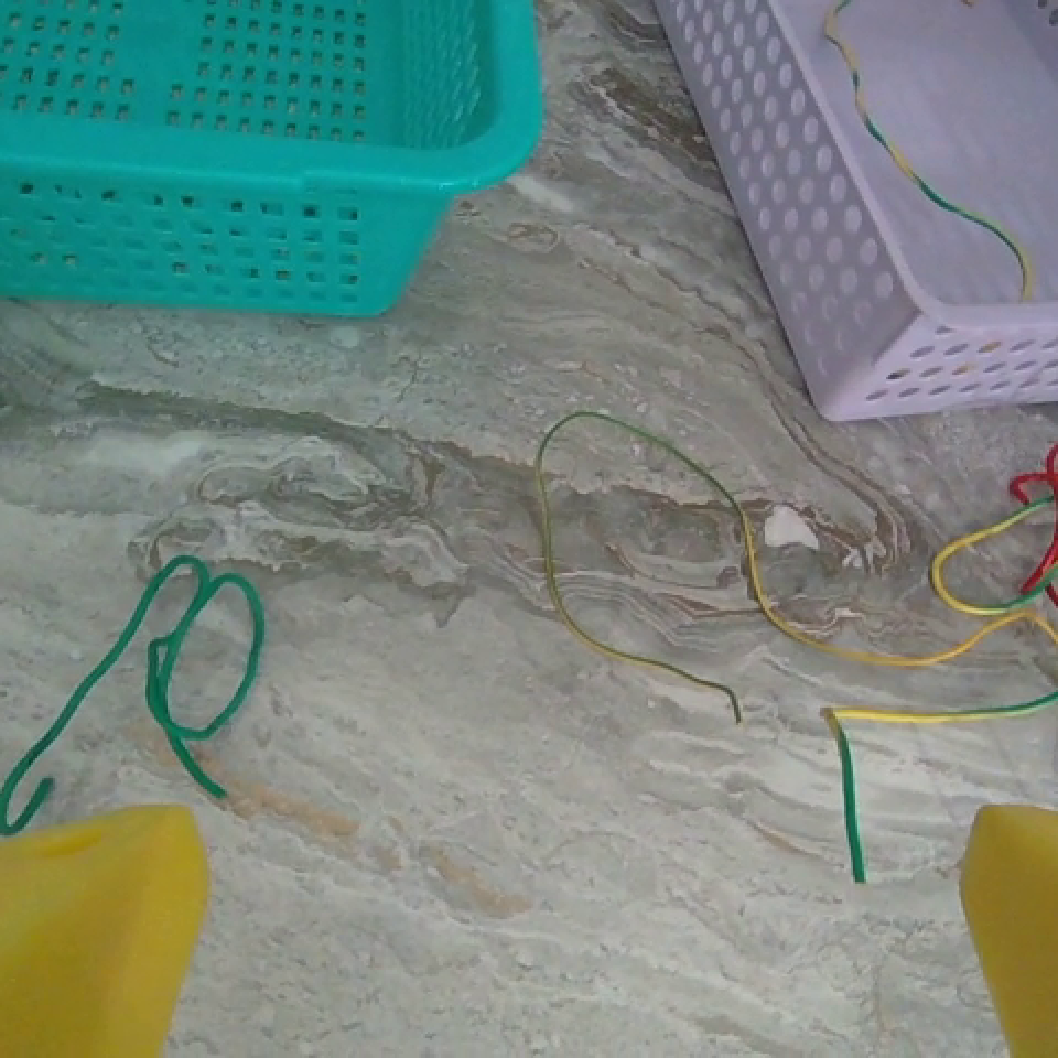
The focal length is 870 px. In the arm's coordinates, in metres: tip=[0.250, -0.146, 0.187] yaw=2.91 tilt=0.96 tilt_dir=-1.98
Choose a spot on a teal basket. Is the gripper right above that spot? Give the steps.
Teal basket: at (170, 153)
Where the gripper would land: (437, 936)
Error right in the image ≈ -0.085 m
Error up in the image ≈ 0.163 m
Image right, in the arm's axes = (cos(yaw), sin(yaw)) = (cos(2.91), sin(2.91)) = (-0.973, 0.230)
Image up, in the arm's axes = (-sin(yaw), cos(yaw)) = (-0.230, -0.973)
Move = error right × image right + error up × image up = -0.085 × (-0.973, 0.230) + 0.163 × (-0.230, -0.973) = (0.045, -0.178) m
New position = tip + move = (0.250, -0.146) + (0.045, -0.178) = (0.295, -0.324) m
Length of the move = √(0.045² + (-0.178)²) = 0.184 m
Lined up (within 0.02 m)? 0.184 ≥ 0.02, so no
